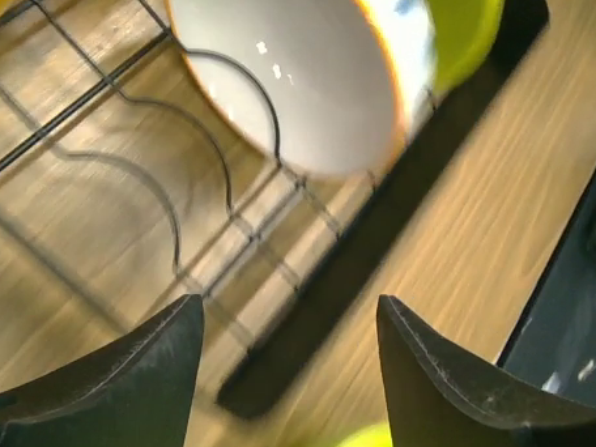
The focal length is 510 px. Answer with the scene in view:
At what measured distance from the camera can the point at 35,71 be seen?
0.216 metres

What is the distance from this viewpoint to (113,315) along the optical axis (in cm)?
22.1

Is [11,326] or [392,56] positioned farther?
[11,326]

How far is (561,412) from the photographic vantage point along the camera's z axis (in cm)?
6.4

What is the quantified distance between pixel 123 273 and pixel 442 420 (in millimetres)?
178

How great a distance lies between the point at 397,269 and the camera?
30.6 centimetres

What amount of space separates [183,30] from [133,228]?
0.087 meters

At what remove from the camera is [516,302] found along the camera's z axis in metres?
0.362

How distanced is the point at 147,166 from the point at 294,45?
0.090 meters

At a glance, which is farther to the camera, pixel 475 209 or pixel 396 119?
pixel 475 209

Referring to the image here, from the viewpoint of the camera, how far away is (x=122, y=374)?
8.9cm

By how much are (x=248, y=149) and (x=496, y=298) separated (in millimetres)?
206

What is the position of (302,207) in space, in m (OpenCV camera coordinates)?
(0.003, -0.009, 0.276)

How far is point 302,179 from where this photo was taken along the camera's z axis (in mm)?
277

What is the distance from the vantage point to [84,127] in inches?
8.79

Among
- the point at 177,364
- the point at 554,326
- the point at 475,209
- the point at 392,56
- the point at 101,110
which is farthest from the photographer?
the point at 554,326

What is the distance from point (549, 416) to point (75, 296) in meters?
0.196

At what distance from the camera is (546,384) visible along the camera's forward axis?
1.217 feet

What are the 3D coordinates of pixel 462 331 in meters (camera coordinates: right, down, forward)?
(0.108, 0.071, 0.330)

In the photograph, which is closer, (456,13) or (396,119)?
(396,119)

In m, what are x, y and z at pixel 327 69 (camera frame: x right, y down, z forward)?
(0.011, -0.056, 0.189)

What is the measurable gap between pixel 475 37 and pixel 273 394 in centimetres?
16.8

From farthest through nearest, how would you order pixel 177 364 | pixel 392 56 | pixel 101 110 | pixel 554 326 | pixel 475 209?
pixel 554 326
pixel 475 209
pixel 101 110
pixel 392 56
pixel 177 364
